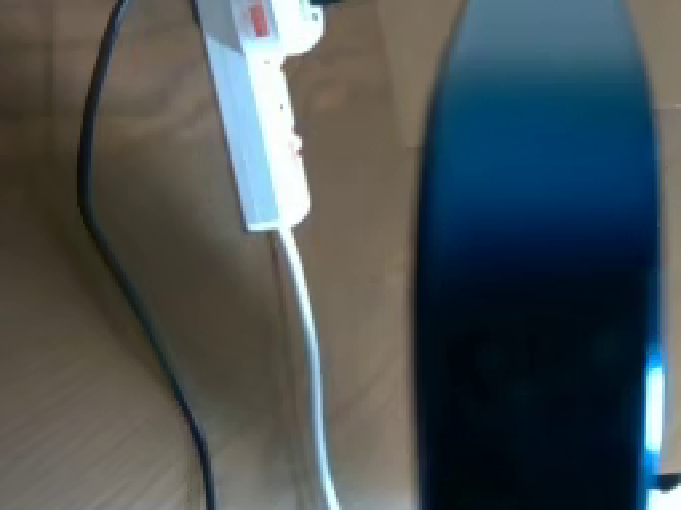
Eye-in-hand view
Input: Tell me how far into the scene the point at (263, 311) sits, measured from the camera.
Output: Close to 569 mm.
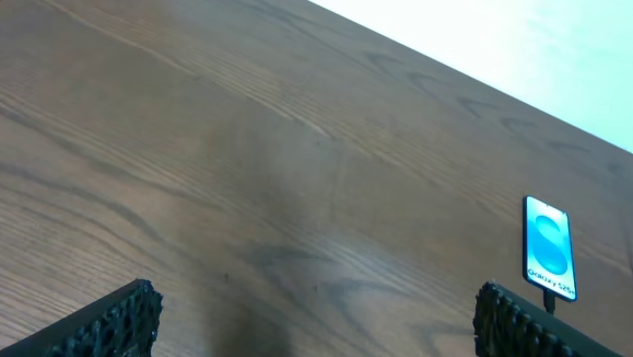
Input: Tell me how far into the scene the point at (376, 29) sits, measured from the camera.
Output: Close to 717 mm.
